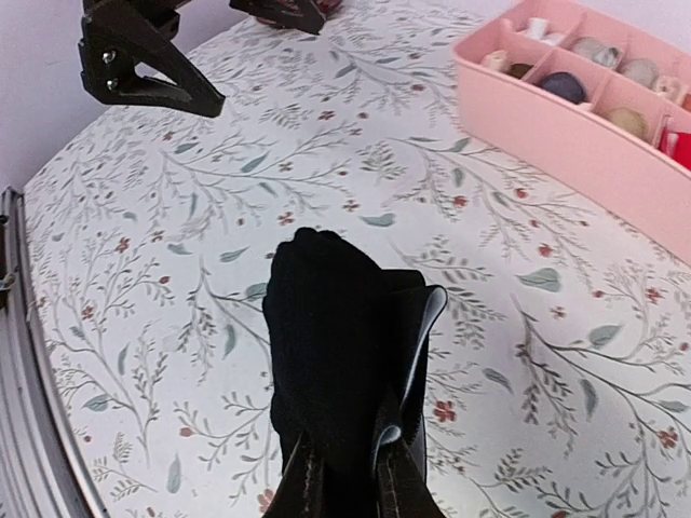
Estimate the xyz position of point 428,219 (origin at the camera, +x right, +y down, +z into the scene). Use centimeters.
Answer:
(6.2, -2.8, 27.6)

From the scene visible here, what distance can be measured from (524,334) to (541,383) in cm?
3.5

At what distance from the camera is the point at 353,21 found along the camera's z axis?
0.490m

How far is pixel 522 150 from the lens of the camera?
0.279m

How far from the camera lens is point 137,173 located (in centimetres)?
38.2

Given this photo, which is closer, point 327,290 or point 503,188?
point 327,290

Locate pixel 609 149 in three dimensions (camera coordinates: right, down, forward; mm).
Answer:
(185, -75, 206)

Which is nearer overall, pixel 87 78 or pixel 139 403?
pixel 87 78

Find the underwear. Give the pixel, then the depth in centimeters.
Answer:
(335,345), 9.2 centimeters

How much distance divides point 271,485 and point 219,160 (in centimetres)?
30.5

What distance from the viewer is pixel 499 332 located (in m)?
0.222

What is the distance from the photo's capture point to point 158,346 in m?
0.258

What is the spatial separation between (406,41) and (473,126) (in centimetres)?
21.4

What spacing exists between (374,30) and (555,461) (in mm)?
539

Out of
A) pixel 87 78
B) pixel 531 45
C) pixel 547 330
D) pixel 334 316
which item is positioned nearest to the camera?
pixel 334 316

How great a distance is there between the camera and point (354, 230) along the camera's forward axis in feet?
0.928

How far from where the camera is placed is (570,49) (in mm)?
301

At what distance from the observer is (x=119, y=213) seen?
35.1 centimetres
